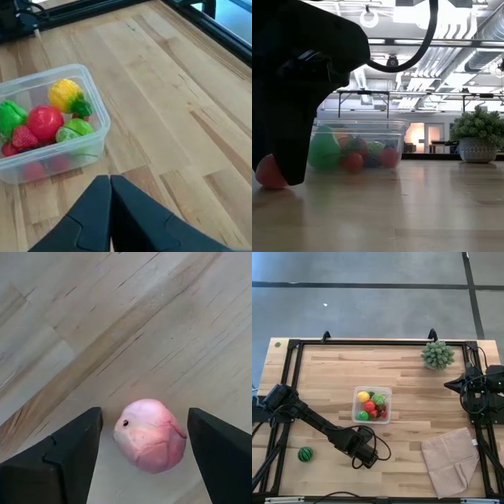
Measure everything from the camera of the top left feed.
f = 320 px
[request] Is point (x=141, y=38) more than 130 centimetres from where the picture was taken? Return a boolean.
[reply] False
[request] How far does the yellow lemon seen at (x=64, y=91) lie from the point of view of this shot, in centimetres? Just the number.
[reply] 44.7
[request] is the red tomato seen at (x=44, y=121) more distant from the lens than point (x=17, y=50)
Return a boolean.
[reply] False
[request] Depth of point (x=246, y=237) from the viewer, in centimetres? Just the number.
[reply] 33.8
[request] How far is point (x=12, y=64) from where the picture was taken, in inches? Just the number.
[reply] 24.4
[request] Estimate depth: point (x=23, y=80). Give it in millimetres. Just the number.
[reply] 465
